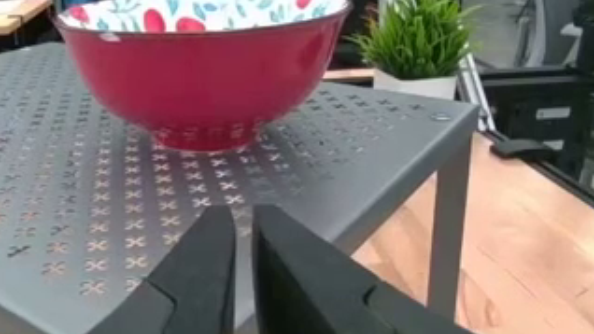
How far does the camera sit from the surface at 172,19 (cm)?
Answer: 28.9 cm
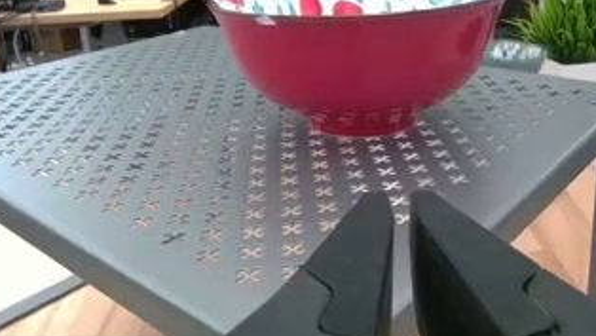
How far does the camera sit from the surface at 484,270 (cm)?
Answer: 7.4 cm
